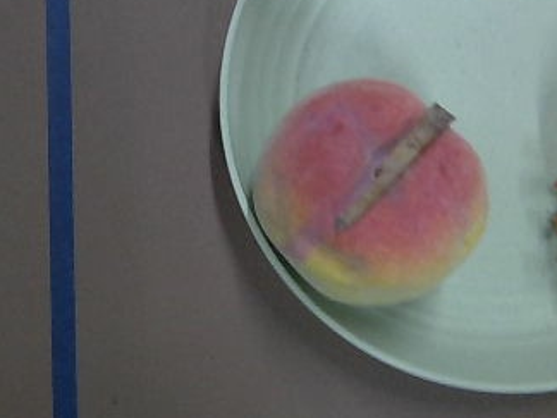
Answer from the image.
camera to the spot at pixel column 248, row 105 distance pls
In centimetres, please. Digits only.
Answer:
31.7
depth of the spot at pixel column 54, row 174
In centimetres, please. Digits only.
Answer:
32.6
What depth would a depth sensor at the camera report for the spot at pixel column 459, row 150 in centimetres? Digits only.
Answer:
28.0
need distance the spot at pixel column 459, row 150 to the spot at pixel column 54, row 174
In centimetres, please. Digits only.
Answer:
16.3
